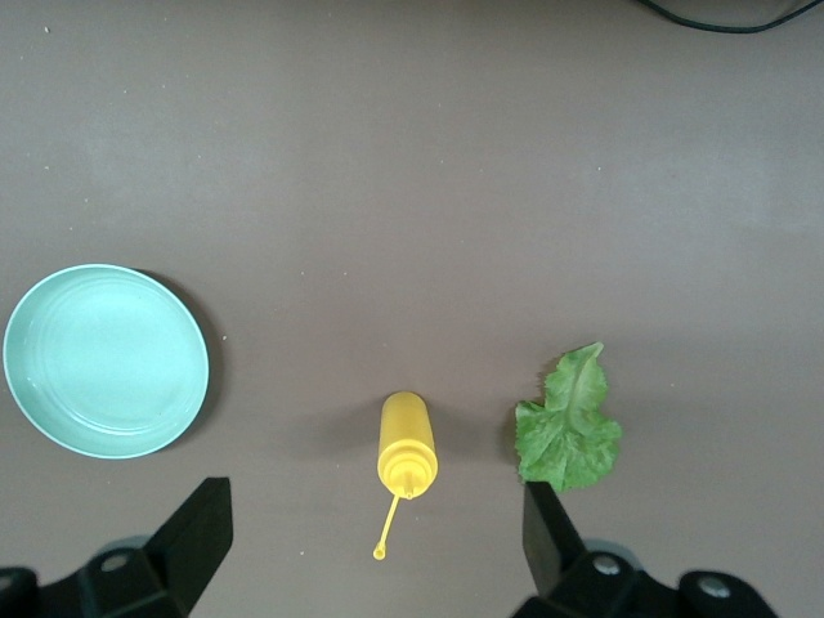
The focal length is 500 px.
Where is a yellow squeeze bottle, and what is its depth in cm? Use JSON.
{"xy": [407, 444], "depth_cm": 39.6}
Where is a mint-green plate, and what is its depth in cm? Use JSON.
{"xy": [106, 361], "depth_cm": 50.8}
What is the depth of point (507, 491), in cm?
55.2
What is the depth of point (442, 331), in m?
0.521
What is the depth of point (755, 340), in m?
0.535
